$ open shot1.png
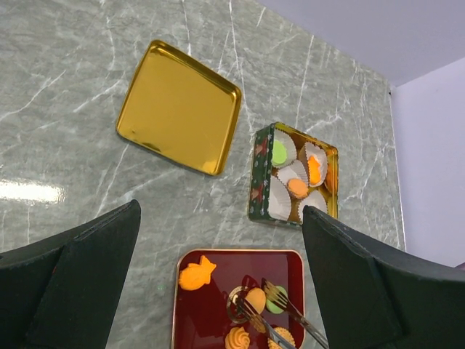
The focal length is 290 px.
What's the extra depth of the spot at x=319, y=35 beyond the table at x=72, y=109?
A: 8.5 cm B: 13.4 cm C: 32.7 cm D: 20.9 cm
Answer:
C
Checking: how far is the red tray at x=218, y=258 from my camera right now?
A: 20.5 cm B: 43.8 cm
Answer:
B
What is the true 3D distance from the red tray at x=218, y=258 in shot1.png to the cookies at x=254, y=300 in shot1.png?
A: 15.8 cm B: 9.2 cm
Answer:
B
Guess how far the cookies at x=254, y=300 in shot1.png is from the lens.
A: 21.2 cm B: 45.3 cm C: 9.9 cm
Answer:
B
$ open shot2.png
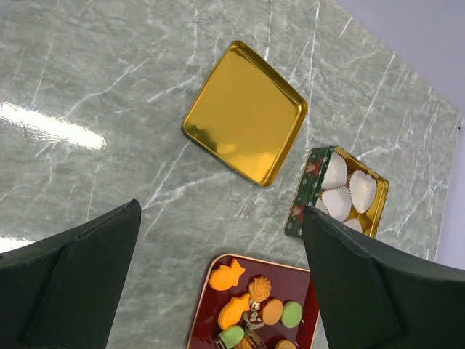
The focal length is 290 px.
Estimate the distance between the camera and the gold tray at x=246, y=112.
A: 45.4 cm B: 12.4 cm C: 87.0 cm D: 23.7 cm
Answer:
A
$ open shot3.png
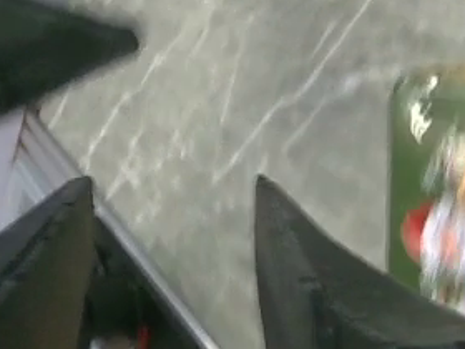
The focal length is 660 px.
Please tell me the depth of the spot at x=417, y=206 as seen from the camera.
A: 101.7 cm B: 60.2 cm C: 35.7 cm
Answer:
C
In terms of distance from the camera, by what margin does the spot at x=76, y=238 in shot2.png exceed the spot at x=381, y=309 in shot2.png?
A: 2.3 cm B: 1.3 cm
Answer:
A
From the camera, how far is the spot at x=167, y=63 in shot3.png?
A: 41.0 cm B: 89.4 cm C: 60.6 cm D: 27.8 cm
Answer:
C
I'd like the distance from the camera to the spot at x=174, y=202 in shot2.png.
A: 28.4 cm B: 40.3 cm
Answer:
B
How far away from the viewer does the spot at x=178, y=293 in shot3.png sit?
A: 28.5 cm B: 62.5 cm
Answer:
B
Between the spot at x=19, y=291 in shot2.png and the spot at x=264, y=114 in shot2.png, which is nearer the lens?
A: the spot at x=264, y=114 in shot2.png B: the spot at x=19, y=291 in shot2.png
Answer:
B
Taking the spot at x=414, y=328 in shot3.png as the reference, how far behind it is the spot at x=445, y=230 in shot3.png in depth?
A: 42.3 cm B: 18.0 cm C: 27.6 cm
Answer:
C
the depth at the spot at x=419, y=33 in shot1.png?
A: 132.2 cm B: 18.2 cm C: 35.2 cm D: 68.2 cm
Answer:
D
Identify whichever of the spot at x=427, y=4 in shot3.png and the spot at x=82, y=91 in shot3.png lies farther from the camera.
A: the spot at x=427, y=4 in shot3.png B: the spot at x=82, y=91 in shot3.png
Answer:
B
